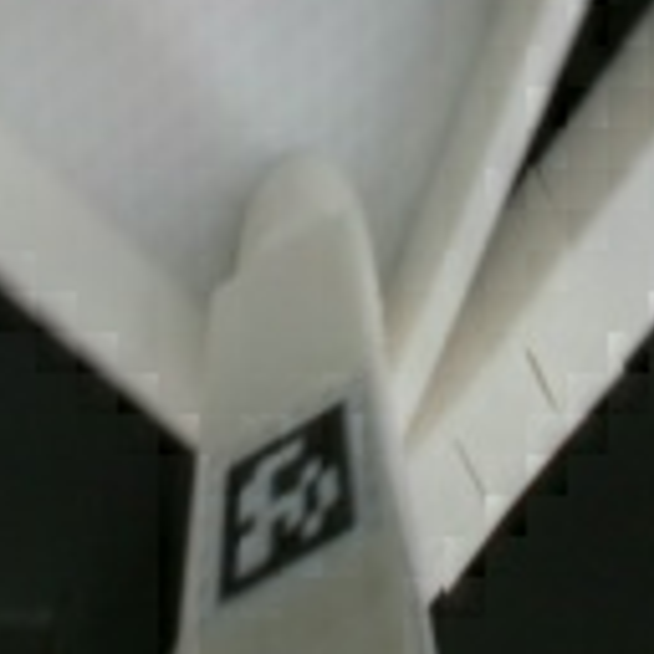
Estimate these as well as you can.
Give me the direct distance from the leg @ column 293, row 498 to the spot at column 646, row 482. Round it.
=> Somewhere around 14 cm.
What's the depth to the spot at column 620, row 625? Round it.
=> 23 cm from the camera.
How far do you reckon the spot at column 651, row 171 is from the spot at column 53, row 74? Round it.
=> They're about 13 cm apart.
Quick one: depth of the leg @ column 293, row 498? Round it.
=> Approximately 11 cm.
